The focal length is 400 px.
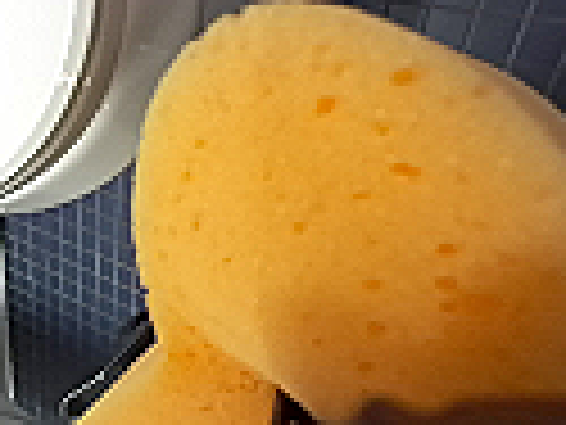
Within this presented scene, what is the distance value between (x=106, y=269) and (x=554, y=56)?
2.835ft

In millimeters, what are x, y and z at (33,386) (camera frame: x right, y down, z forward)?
(-751, 527, 1127)

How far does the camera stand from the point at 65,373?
3.435 ft

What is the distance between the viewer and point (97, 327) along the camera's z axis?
3.087ft

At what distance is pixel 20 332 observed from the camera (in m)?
1.06

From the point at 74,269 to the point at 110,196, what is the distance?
24.2 cm

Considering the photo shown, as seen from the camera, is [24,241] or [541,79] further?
[24,241]

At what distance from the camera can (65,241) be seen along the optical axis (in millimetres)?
884

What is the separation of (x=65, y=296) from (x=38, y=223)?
0.19m

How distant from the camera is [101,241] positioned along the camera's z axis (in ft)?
2.77

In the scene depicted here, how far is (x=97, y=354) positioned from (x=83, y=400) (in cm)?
44.0

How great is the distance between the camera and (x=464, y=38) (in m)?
0.50

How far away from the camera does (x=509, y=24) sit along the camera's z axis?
1.571ft

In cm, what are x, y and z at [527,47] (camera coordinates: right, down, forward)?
(28.2, -19.2, 48.1)

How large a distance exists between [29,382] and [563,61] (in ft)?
4.72

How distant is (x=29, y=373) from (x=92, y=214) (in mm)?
648

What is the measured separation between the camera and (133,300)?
86.6 centimetres

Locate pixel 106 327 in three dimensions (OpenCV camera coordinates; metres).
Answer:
(-0.430, 0.281, 0.927)

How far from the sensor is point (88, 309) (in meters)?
0.93
